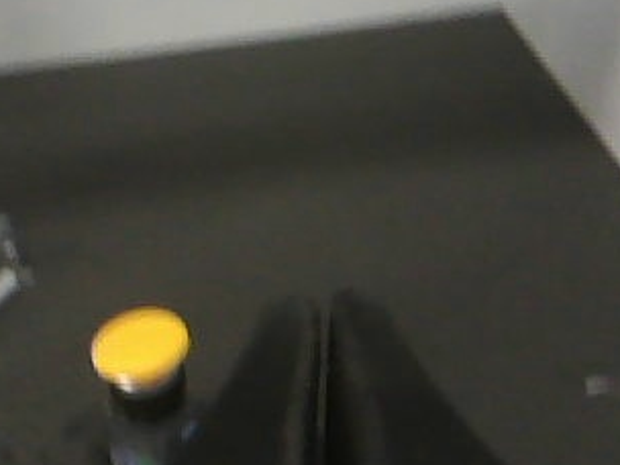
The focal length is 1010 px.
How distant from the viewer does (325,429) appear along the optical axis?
10.9cm

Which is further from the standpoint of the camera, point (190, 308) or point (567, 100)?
point (567, 100)

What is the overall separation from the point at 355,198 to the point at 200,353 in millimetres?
170

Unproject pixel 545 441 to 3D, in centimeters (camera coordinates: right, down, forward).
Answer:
(10.1, 8.9, 44.8)

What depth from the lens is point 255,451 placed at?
0.09 meters

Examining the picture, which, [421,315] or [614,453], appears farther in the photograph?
[421,315]

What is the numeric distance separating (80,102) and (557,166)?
415mm

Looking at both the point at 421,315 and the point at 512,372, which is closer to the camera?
the point at 512,372

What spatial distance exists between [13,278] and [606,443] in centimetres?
34.6

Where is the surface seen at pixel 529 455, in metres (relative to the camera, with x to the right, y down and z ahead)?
(0.093, 0.094, 0.442)

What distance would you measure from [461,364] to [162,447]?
0.15m

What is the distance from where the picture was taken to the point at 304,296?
22.26 inches

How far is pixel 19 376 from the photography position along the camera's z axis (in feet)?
1.75

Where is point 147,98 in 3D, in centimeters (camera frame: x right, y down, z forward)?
(-13.6, -11.2, 84.3)

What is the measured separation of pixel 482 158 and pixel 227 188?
17.4 centimetres

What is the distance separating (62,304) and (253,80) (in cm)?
32.6

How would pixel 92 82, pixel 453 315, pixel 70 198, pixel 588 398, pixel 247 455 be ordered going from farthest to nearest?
pixel 92 82 → pixel 70 198 → pixel 453 315 → pixel 588 398 → pixel 247 455

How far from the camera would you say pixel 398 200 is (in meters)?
0.64

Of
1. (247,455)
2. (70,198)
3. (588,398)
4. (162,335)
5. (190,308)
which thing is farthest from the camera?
(70,198)

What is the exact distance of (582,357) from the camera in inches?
19.32

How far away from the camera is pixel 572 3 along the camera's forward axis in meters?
0.70

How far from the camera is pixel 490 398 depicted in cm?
47.5

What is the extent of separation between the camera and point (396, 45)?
88.2cm
